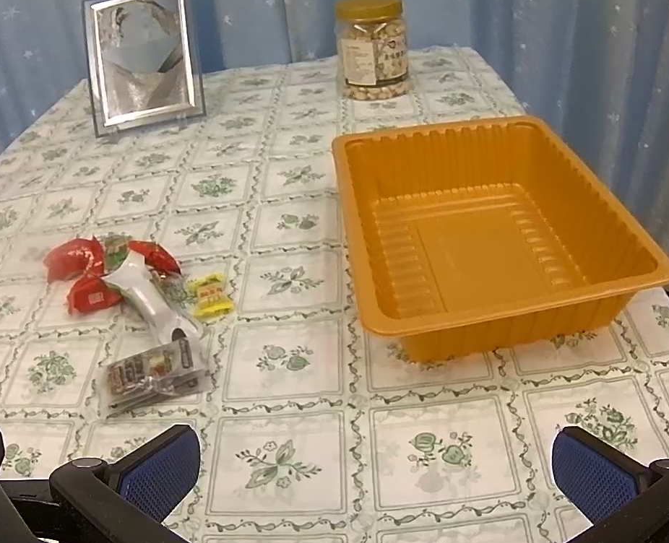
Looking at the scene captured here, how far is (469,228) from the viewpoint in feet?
1.602

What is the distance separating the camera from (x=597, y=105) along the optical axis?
1.001 metres

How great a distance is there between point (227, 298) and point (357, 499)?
0.702 feet

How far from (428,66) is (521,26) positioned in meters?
0.306

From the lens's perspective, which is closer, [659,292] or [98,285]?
[659,292]

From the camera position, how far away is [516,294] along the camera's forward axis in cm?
41.5

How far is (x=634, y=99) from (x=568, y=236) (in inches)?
30.47

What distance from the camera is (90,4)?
0.688m

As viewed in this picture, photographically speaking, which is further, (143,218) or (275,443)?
(143,218)

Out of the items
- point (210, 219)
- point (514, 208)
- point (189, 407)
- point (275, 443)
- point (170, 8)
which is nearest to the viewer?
point (275, 443)

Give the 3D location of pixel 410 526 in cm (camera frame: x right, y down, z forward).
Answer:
(4.1, 14.2, 27.8)

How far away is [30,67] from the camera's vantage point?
0.959 m

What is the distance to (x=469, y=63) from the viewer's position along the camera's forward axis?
0.841m

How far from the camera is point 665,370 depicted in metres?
0.331

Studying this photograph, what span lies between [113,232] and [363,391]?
35.2cm

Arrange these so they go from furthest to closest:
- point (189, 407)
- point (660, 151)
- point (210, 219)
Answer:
point (660, 151)
point (210, 219)
point (189, 407)

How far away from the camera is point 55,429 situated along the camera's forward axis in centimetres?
35.8

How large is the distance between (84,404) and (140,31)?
56.7 centimetres

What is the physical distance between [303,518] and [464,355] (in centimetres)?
15.8

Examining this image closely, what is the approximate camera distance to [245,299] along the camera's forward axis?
0.447m

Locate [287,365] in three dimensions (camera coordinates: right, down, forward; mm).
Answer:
(-34, 67, 384)

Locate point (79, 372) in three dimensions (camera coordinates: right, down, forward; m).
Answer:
(-0.208, 0.079, 0.401)

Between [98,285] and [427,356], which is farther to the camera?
[98,285]
